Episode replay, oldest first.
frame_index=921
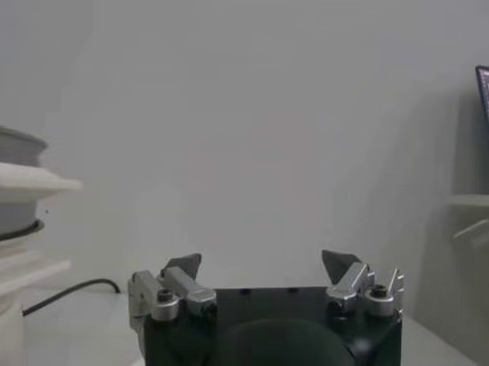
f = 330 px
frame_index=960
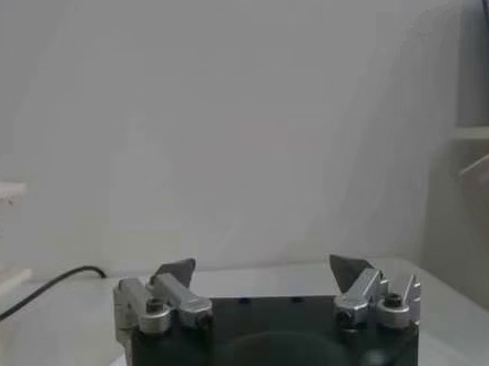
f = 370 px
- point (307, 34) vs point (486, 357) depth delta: 251 mm.
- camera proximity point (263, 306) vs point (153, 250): Point (263, 306).
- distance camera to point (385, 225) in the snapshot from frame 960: 656 mm.
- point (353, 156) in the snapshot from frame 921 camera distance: 629 mm.
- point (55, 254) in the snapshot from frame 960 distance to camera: 586 mm.
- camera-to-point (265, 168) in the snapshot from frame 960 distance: 614 mm.
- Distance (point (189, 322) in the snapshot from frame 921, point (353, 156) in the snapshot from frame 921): 555 mm.
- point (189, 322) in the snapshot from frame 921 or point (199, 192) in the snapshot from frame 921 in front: Point (189, 322) in the snapshot from frame 921.
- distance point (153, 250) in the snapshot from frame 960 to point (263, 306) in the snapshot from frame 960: 477 mm.
